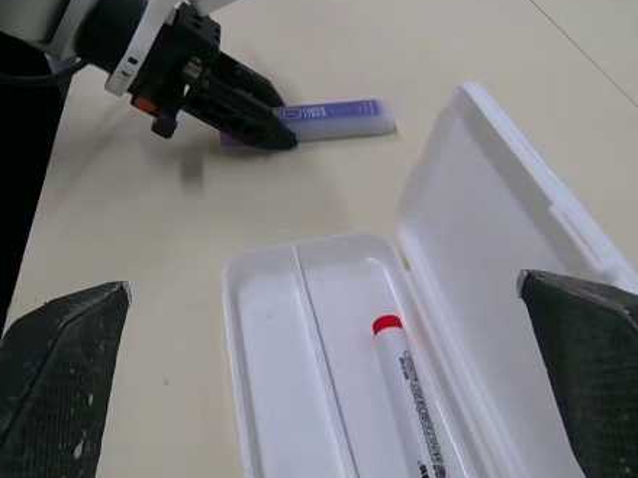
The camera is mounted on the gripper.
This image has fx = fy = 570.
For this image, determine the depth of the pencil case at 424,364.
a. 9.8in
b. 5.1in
a
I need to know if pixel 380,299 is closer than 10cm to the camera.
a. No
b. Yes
a
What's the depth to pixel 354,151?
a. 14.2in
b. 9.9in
a
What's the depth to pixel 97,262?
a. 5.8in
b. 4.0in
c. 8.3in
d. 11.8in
d
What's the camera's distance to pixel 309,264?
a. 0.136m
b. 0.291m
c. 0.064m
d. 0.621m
b
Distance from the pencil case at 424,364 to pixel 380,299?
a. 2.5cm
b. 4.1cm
b
